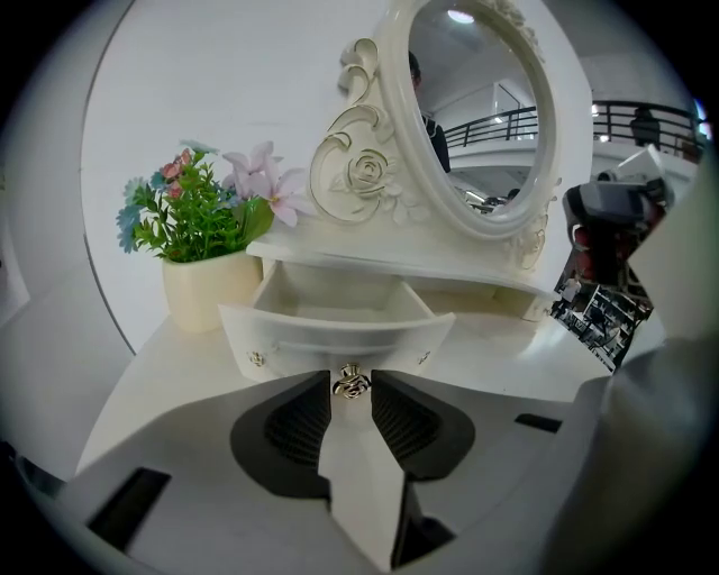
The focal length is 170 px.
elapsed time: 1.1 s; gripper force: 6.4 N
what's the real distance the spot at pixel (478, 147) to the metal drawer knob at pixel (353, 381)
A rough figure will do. 4397 millimetres
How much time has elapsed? 1.1 s
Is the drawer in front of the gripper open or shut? It is open.
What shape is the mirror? The mirror is oval.
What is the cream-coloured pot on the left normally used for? It is normally used to hold plants or flowers.
